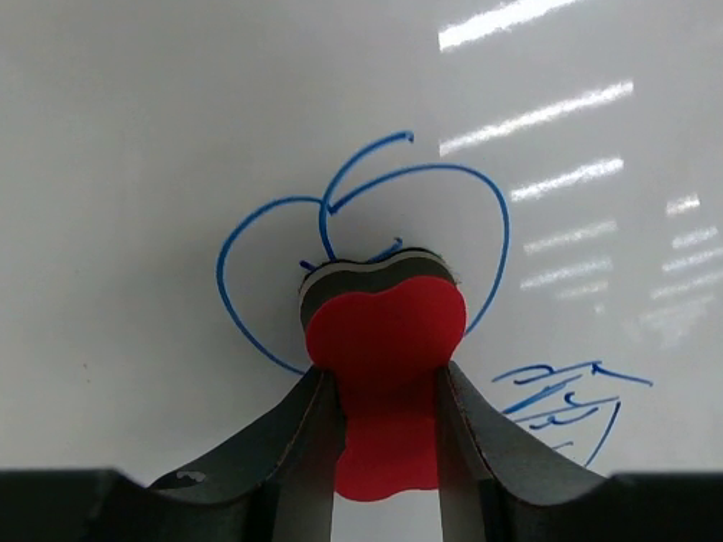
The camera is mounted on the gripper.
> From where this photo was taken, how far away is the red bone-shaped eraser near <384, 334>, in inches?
5.3
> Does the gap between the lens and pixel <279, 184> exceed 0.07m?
yes
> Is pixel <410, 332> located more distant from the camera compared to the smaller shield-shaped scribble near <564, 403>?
no
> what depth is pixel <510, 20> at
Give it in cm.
12.4
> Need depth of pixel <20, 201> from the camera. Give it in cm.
13.4
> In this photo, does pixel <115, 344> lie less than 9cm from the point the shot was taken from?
no
